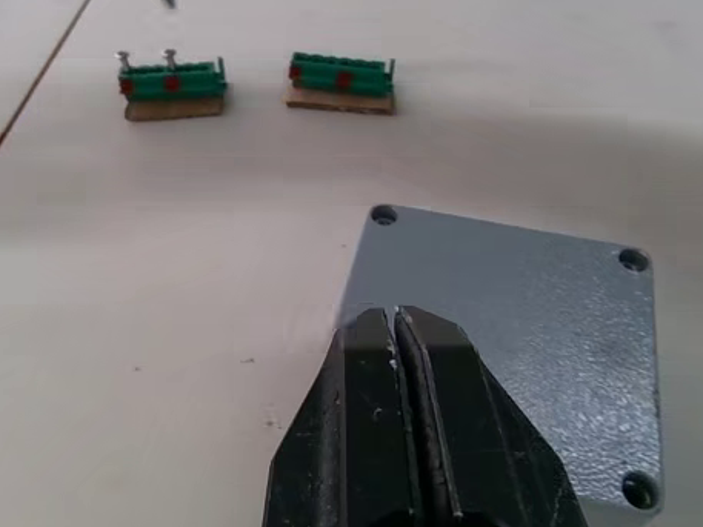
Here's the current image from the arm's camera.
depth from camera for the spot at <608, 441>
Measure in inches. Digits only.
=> 5.2
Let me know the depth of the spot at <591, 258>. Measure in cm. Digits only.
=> 16.3
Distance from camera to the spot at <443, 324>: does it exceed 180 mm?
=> No.
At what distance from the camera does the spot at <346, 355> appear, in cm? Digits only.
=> 7.5
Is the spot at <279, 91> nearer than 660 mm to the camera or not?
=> Yes.
